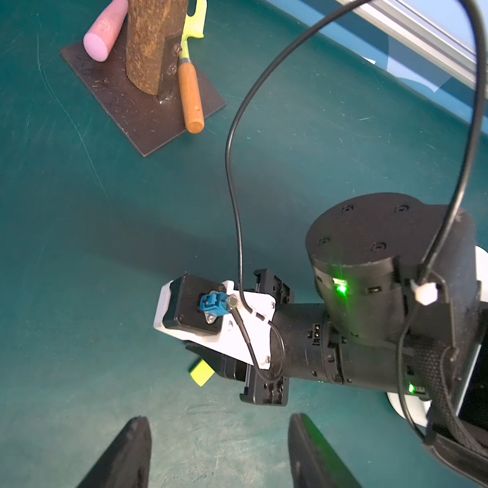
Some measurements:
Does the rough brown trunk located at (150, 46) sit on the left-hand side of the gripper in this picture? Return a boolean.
true
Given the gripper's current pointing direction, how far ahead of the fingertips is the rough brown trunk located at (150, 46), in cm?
approx. 26.5 centimeters
